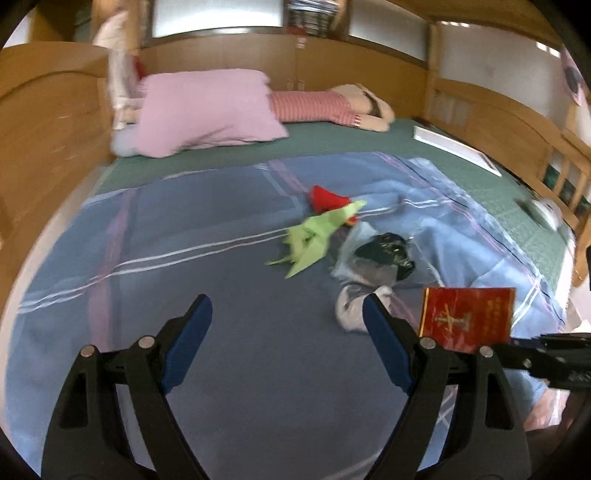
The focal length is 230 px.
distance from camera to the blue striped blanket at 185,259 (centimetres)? 28.0 centimetres
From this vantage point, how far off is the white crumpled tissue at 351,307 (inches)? 8.1 inches
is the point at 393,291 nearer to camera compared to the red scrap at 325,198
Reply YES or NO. YES
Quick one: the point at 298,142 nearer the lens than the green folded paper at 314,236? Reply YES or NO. NO
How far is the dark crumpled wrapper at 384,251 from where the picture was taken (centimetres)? 22.9 centimetres
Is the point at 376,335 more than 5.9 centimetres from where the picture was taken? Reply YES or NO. YES
